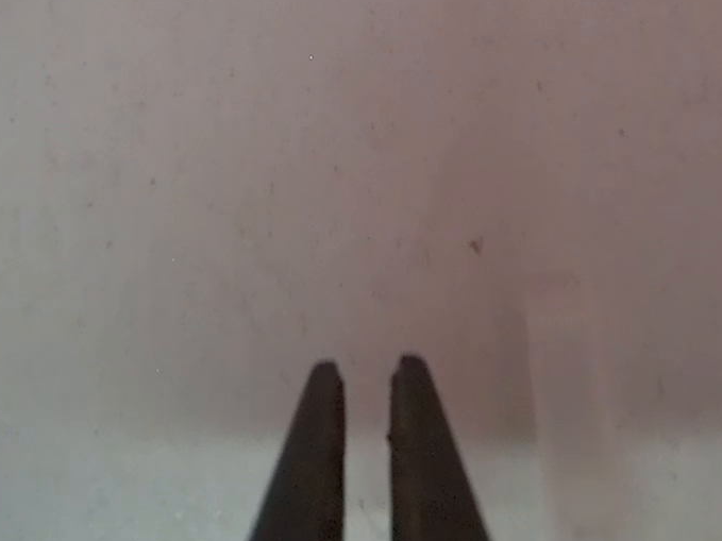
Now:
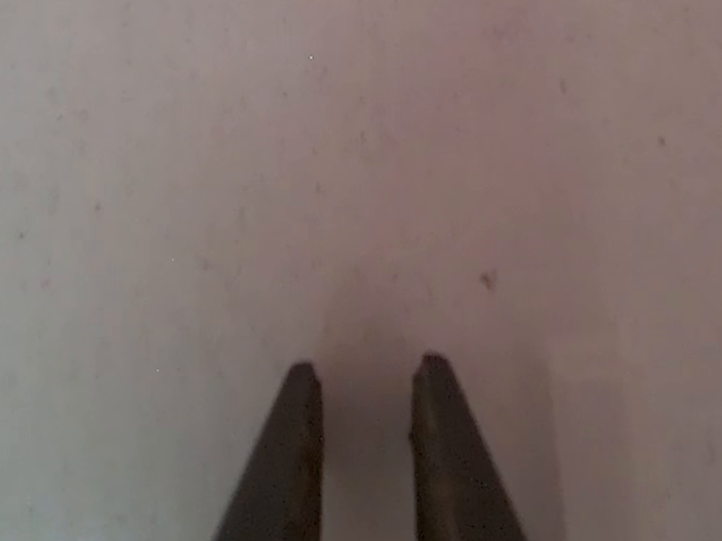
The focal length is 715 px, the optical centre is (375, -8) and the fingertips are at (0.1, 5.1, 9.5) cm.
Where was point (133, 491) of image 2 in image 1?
[180, 417]
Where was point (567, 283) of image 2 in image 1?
[541, 248]
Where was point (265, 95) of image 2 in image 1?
[292, 90]
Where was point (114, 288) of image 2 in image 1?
[166, 249]
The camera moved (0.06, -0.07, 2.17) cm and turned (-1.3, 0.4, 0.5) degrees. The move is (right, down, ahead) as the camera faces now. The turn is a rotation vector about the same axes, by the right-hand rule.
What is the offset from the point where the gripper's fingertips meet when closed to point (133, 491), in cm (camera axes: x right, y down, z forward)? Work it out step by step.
Match in image 1: (180, 417)
Lens distortion: small
With the camera's turn undone = (180, 417) rotated by (1.3, -0.4, -0.5) degrees = (181, 398)
Shift in y = 398 - 491 = -93 px
Pixels from centre = 398 - (-8) = 406 px
Depth = (focal length * move down - pixels from centre * move ahead) / shift = (715 * (-0.07) - 406 * 2.17) / (-93) = (-50.05 - 881.02) / (-93) = -931.07 / (-93) = 10.0 cm
Right of the camera ~ -3.4 cm
Down from the camera ~ 6.5 cm
Offset = (right, down, depth) - fingertips = (-3.4, 6.5, 10.0) - (0.1, 5.1, 9.5) = (-3.5, 1.4, 0.5) cm
Between the fingers? maybe
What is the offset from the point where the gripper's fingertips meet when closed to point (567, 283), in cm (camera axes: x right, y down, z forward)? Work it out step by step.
Match in image 1: (541, 248)
Lens distortion: small
With the camera's turn undone = (541, 248) rotated by (1.3, -0.4, -0.5) degrees = (537, 228)
Shift in y = 228 - 283 = -55 px
Pixels from centre = 228 - (-8) = 236 px
Depth = (focal length * move down - pixels from centre * move ahead) / shift = (715 * (-0.07) - 236 * 2.17) / (-55) = (-50.05 - 512.12) / (-55) = -562.17 / (-55) = 10.2 cm
Right of the camera ~ 2.7 cm
Down from the camera ~ 3.9 cm
Offset = (right, down, depth) - fingertips = (2.7, 3.9, 10.2) - (0.1, 5.1, 9.5) = (2.6, -1.2, 0.7) cm
Between the fingers? maybe
